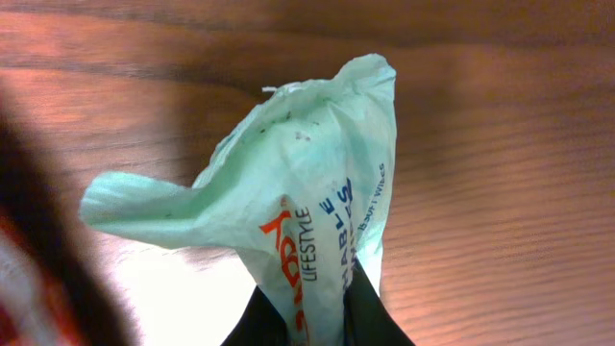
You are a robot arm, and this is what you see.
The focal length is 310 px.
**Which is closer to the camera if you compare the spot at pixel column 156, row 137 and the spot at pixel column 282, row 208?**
the spot at pixel column 282, row 208

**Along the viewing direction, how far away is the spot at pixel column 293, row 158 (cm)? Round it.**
7 centimeters

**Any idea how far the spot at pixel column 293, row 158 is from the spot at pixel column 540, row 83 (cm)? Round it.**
10 centimeters

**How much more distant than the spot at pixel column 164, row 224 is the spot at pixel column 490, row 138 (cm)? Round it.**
2 centimeters

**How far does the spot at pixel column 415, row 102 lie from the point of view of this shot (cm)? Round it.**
10 centimeters

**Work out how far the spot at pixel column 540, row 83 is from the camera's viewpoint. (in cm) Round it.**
11 centimeters

